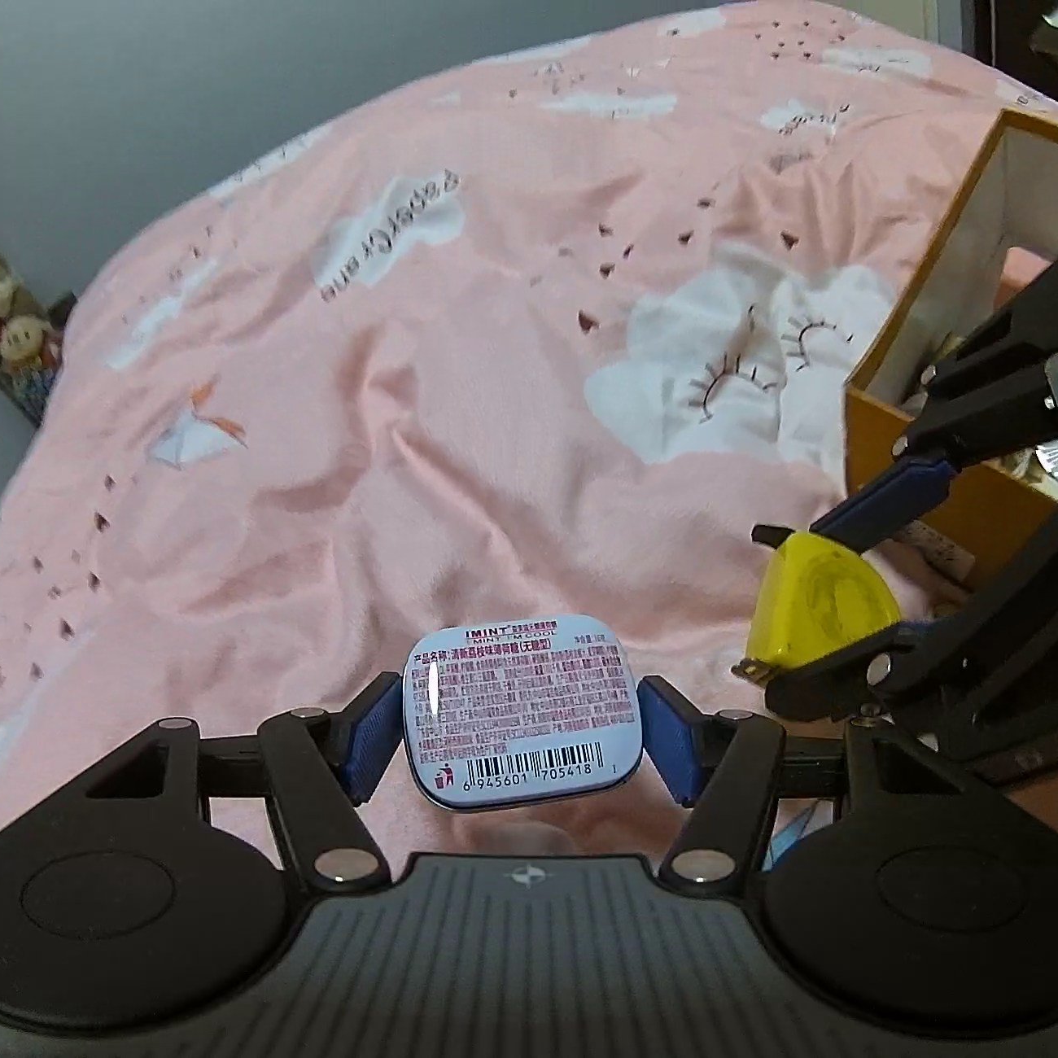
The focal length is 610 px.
- For a 10 cm opening, is the mint tin at pixel column 521, row 717 narrow enough?
- yes
- Who's closer to the camera, the pink bedspread at pixel column 443, row 424 or the cardboard box at pixel column 874, row 443?
- The cardboard box, it seems.
- Depth to the mint tin at pixel column 521, row 717, please.
- Estimated at 14.2 cm.
